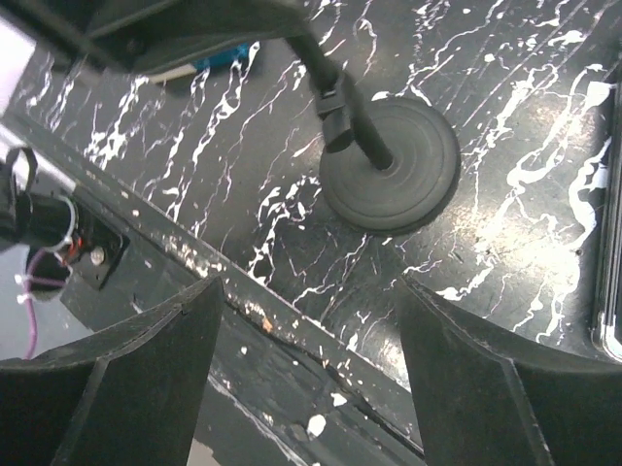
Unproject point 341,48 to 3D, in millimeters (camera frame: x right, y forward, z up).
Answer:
(28, 354, 177)

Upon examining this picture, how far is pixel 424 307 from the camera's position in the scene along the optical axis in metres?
0.111

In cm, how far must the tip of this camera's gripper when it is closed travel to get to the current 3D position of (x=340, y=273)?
17.4

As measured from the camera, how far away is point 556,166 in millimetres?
269

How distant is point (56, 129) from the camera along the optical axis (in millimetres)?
507

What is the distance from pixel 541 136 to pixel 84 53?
0.288m

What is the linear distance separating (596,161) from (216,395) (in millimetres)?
358

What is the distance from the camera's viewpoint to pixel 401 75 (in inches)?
12.85

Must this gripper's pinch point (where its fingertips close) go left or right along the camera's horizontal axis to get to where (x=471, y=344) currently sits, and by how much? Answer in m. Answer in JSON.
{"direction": "right", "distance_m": 0.036}

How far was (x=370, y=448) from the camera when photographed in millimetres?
292

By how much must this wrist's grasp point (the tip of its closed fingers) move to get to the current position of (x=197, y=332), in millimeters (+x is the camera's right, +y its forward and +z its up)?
(-34, -32, -10)

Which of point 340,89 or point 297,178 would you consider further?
point 297,178

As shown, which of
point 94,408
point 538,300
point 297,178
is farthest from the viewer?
point 297,178

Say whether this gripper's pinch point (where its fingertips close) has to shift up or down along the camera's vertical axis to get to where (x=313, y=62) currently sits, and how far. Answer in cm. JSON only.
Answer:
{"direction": "up", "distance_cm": 9.3}

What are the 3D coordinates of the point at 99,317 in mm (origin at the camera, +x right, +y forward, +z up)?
(-237, 422, -91)

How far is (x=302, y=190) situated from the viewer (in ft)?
1.136

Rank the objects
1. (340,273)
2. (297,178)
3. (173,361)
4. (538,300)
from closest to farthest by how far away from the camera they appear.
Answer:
(173,361), (538,300), (340,273), (297,178)

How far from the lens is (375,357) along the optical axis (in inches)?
11.74

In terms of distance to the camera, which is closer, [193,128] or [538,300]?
[538,300]

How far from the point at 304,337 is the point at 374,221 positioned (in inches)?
4.63

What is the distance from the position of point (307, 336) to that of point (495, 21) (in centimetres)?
30.1

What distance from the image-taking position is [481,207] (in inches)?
11.23

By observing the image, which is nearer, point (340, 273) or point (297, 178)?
point (340, 273)

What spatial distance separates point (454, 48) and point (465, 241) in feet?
0.529

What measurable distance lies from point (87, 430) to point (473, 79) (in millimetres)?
332

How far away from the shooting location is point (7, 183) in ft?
1.217

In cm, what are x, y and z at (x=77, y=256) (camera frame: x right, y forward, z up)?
(-27.8, 44.8, -2.4)
